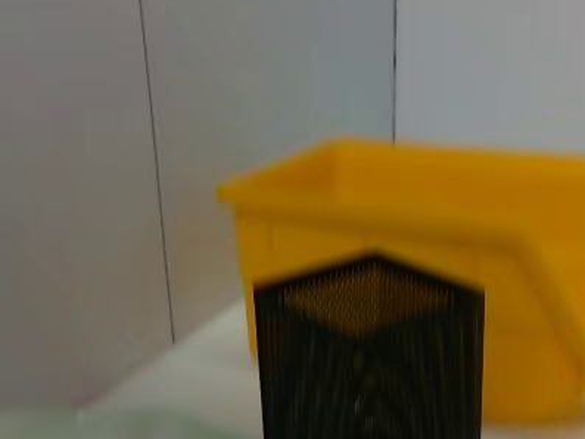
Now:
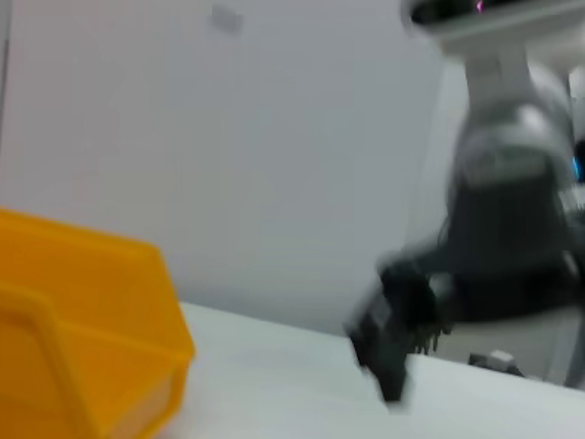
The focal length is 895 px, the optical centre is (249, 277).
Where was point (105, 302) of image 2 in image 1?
[555, 220]
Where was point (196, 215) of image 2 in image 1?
out of view
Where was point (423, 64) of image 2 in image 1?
out of view
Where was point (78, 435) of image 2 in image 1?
[568, 350]
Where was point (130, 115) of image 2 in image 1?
[529, 25]
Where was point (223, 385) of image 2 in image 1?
out of view
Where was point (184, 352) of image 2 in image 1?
out of view
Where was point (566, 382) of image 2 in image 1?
out of view
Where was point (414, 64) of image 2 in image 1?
out of view
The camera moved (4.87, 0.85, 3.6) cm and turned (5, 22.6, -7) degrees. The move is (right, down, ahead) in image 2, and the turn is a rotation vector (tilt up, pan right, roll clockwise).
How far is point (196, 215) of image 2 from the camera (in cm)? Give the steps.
In image 1: out of view, so can't triangulate
Estimated depth ≈ 85.1 cm
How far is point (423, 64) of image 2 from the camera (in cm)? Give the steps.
In image 1: out of view, so can't triangulate
Estimated depth ≈ 79.7 cm
